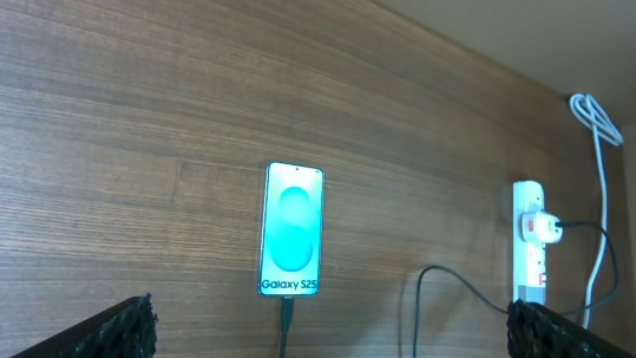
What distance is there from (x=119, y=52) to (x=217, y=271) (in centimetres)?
23.7

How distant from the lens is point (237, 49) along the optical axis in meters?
0.45

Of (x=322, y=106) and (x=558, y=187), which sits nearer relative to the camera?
(x=322, y=106)

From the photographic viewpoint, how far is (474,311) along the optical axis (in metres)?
0.55

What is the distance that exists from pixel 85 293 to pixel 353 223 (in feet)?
0.94

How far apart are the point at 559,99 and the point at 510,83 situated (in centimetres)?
16.5

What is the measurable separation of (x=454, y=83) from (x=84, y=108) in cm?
51.3

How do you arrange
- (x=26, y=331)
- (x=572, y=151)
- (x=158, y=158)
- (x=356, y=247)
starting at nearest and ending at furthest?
(x=26, y=331) → (x=158, y=158) → (x=356, y=247) → (x=572, y=151)

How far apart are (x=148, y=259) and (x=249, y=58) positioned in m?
0.24

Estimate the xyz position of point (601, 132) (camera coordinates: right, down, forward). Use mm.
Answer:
(630, -103, 809)

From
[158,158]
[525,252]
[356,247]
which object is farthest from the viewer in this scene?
[525,252]

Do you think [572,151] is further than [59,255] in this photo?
Yes

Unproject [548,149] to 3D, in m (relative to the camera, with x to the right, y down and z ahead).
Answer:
(0.446, -0.057, 0.713)

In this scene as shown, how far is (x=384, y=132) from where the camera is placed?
526 millimetres

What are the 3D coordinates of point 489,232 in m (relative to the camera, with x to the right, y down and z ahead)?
(0.274, 0.085, 0.595)

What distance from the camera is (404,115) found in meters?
0.55

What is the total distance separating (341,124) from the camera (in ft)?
1.62

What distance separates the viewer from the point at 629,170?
33.28 inches

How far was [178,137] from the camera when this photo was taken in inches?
15.66

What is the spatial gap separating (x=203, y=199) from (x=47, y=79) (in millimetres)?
172

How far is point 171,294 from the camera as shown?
14.59 inches

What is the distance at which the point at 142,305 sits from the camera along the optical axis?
9.5 centimetres

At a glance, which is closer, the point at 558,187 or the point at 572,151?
the point at 558,187
